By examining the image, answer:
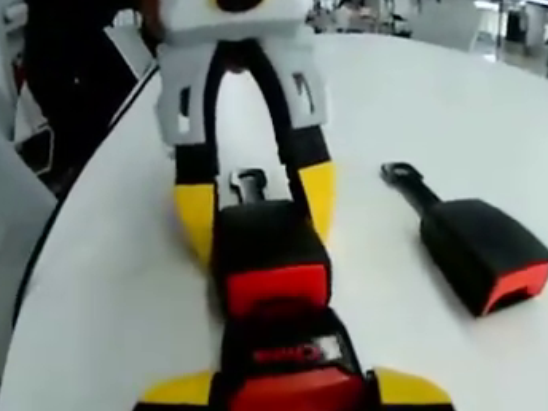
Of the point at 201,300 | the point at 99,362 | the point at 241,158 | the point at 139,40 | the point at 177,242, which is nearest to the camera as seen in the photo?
the point at 99,362

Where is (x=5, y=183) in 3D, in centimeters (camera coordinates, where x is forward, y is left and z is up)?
(22.5, 23.4, 2.3)

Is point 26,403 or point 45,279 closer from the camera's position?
point 26,403

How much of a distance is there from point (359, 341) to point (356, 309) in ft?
0.061

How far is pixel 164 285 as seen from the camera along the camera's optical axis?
0.577 ft

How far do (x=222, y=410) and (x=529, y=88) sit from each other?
2.823ft

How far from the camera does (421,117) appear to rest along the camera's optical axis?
38.3cm

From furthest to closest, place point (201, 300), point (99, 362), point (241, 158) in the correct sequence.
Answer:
point (241, 158) → point (201, 300) → point (99, 362)

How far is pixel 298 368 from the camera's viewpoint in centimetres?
10.1

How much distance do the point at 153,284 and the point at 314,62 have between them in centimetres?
15.5

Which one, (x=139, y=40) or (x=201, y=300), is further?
(x=139, y=40)

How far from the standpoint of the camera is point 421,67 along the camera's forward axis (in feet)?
2.260

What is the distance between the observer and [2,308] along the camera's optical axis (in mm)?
168

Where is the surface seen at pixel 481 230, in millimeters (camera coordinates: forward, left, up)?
(150, -107, -11)

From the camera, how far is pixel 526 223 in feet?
0.639

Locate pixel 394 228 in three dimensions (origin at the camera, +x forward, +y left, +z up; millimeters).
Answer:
(203, -76, -14)

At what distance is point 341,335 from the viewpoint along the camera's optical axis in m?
0.113

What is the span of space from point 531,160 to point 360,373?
12.73 inches

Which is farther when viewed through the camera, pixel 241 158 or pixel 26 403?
pixel 241 158

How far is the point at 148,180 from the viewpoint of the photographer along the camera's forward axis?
11.24 inches

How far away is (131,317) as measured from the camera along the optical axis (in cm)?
15.7

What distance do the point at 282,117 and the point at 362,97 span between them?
0.314 metres

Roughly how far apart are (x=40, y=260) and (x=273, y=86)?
20.1 centimetres
